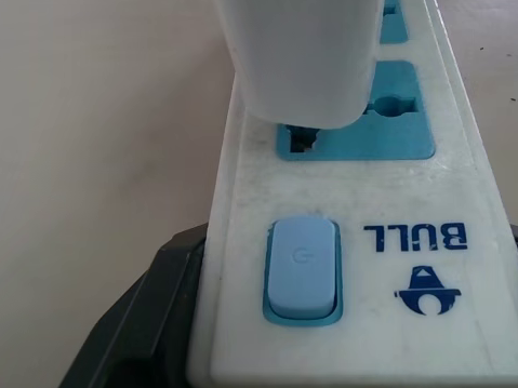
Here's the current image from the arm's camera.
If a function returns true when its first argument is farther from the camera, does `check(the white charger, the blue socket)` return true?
no
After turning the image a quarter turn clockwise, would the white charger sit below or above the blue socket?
above
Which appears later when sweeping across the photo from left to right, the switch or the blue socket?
the blue socket
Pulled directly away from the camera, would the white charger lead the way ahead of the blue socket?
no
